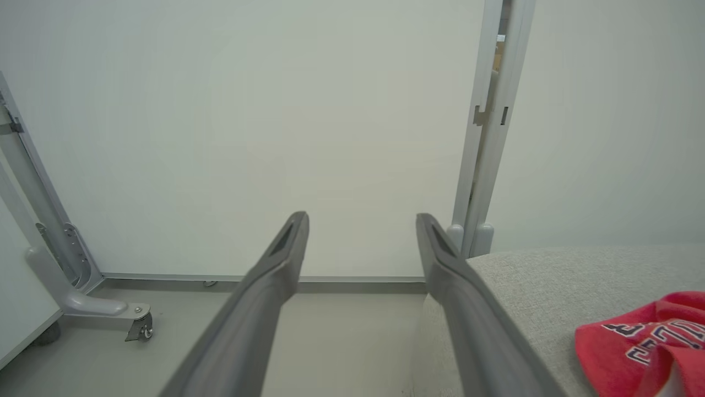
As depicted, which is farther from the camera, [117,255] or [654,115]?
[117,255]

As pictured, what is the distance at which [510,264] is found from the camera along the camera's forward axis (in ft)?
1.158

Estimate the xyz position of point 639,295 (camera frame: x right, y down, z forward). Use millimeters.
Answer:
(302, 82, 270)

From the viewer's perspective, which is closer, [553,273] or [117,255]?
[553,273]

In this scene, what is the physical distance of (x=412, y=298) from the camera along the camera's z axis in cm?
79.1

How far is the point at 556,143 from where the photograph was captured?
0.573 metres

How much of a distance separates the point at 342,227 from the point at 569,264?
465 millimetres

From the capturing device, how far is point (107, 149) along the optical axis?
0.614m

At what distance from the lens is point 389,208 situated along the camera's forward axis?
0.657m

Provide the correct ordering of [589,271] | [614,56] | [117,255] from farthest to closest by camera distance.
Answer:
[117,255], [614,56], [589,271]

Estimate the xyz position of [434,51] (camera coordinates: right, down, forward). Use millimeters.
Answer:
(153, -313, 505)

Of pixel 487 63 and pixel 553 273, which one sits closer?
pixel 553 273

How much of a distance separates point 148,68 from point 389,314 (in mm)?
788

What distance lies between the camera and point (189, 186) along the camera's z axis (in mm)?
649

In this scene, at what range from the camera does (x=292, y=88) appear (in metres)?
0.541

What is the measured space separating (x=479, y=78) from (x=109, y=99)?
76.8 centimetres

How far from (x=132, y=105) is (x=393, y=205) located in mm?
613

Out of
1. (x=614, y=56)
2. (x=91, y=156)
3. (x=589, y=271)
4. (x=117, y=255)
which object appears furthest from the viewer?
(x=117, y=255)

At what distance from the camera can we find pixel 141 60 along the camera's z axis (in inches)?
20.42

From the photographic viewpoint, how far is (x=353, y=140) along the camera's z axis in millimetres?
586

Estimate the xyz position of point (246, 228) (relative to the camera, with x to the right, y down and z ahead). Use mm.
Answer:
(-274, 27, 698)

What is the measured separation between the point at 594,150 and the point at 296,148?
0.652 m

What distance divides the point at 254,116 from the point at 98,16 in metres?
0.333
